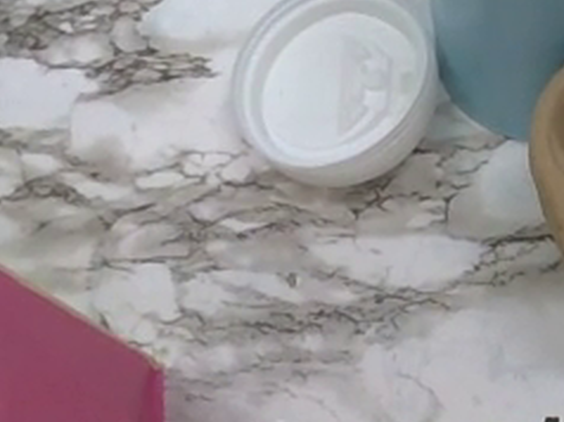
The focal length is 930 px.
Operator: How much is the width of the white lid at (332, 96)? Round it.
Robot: 9cm
